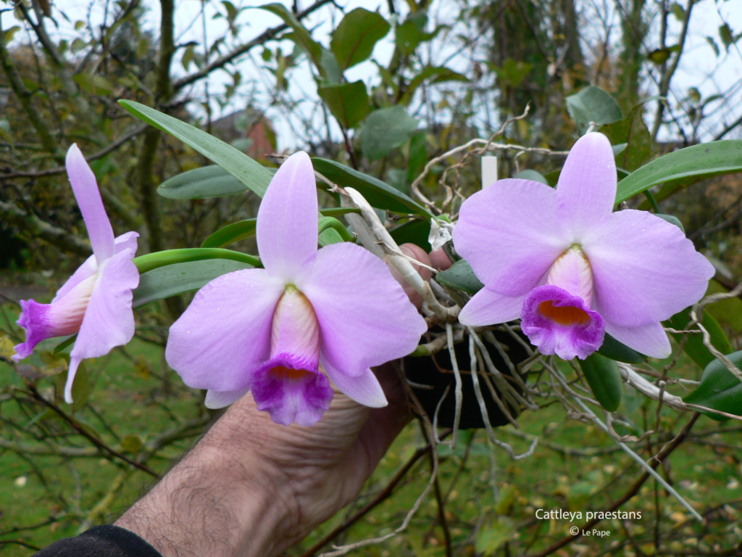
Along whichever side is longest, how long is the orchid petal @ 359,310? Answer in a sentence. The span of the orchid petal @ 359,310 along its longest direction is 4.8 centimeters.
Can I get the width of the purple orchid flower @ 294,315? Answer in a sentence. The real-world width of the purple orchid flower @ 294,315 is close to 8.2 centimeters.
